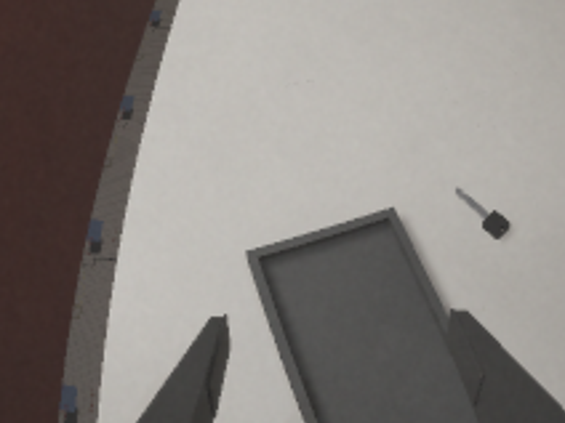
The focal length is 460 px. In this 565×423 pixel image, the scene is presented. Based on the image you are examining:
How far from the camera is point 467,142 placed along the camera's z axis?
37.0cm

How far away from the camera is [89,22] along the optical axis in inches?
36.66

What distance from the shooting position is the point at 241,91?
1.290 feet

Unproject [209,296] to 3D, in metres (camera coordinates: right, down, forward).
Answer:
(-0.049, 0.058, 0.307)

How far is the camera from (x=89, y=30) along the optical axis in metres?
0.94

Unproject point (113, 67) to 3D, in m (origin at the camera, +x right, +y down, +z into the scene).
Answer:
(-0.452, -0.366, 1.121)

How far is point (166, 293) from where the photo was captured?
0.31 metres

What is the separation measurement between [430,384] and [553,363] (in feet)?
0.31

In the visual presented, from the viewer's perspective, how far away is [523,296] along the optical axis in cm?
30.4

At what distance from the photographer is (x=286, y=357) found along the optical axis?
0.909ft

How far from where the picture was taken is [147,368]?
28.2 centimetres
